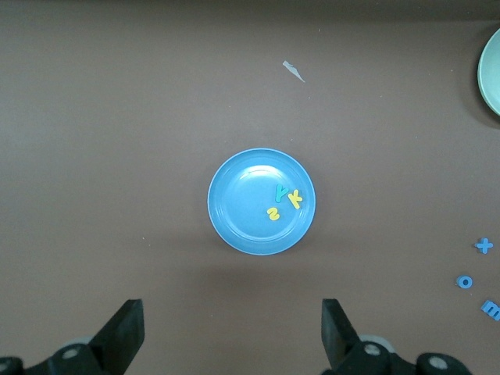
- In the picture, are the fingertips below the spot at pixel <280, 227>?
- yes
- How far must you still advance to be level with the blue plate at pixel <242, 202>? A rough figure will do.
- 16 inches
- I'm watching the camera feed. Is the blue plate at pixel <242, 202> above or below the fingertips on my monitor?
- above
